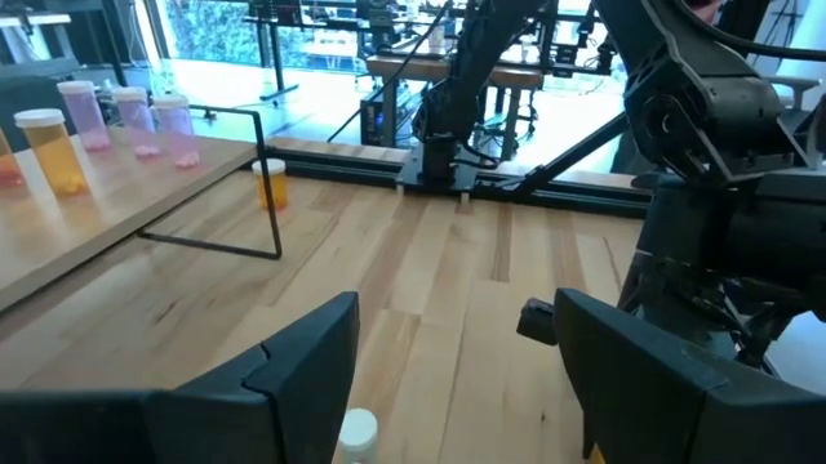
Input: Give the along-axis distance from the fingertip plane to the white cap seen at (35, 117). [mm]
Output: In the gripper's forward direction, the gap from the tips to the white cap seen at (35, 117) measures 204 mm.
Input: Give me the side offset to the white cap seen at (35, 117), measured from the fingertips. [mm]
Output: To line the gripper up with the white cap seen at (35, 117), it needs to move 279 mm left.
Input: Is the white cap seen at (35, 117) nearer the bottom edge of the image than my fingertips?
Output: No.
